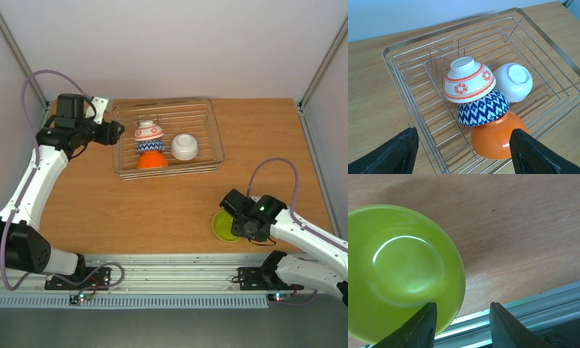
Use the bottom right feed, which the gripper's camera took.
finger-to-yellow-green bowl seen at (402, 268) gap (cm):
9.0
